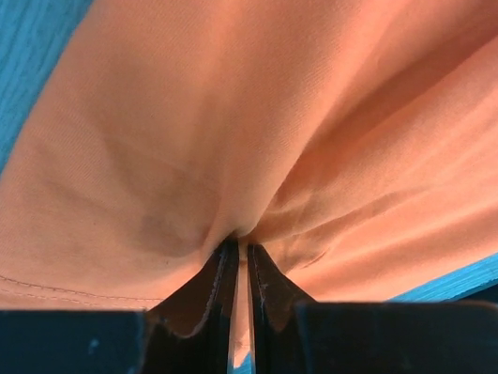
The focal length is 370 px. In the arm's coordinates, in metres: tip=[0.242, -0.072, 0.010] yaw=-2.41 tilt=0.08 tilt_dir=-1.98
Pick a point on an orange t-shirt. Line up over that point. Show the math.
Orange t-shirt: at (183, 116)
Going straight down, the gripper lands at: (240, 247)
Gap right in the image ≈ -0.016 m
Gap up in the image ≈ 0.065 m
Image right, in the arm's axes = (cos(yaw), sin(yaw)) = (cos(-2.41), sin(-2.41)) = (-0.744, -0.668)
Image up, in the arm's axes = (-sin(yaw), cos(yaw)) = (0.668, -0.744)
Move = gap right × image right + gap up × image up = -0.016 × (-0.744, -0.668) + 0.065 × (0.668, -0.744) = (0.055, -0.038) m
Target = tip + move = (0.242, -0.072) + (0.055, -0.038) = (0.297, -0.110) m
Length of the move = √(0.055² + (-0.038)²) = 0.067 m
Lined up to begin with (within 0.02 m)? 0.067 ≥ 0.02, so no
